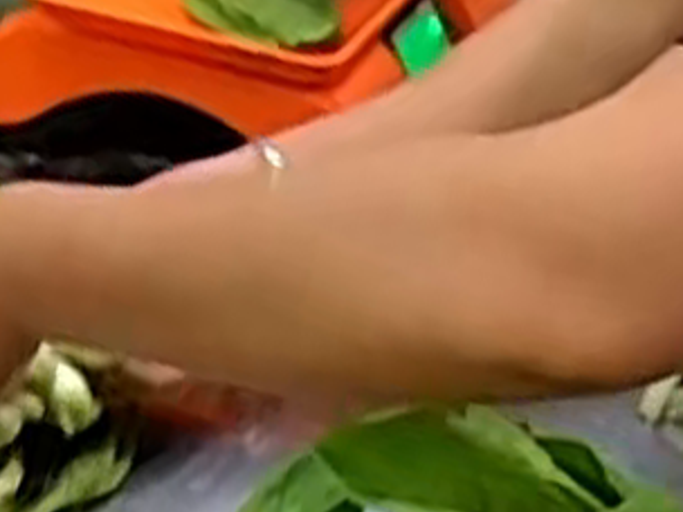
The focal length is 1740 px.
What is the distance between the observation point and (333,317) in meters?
0.55

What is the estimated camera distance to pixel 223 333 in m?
0.58

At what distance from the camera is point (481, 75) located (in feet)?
2.98

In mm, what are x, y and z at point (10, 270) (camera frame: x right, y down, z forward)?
(-118, 5, 620)

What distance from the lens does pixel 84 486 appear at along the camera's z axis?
76.6 centimetres

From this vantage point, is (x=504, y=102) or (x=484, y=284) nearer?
(x=484, y=284)

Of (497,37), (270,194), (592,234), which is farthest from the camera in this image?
(497,37)

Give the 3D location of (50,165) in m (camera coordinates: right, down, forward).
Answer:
(-0.170, -0.053, 1.014)

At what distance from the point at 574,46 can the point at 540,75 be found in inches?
1.06

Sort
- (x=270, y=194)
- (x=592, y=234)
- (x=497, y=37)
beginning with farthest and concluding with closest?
(x=497, y=37), (x=270, y=194), (x=592, y=234)

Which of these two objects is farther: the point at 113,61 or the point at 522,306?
the point at 113,61

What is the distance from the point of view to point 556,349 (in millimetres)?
518

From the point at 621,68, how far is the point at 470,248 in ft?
1.28

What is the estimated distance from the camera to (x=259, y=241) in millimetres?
558

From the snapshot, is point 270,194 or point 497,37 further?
point 497,37

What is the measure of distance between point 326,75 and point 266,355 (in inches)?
12.87

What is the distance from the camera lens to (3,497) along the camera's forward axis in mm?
731

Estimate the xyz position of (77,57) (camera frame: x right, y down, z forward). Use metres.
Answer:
(-0.142, -0.107, 0.934)

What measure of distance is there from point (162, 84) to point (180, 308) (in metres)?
0.36

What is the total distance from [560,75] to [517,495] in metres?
0.27

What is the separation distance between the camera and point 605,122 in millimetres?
503

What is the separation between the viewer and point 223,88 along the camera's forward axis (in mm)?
910

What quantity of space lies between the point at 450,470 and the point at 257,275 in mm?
172
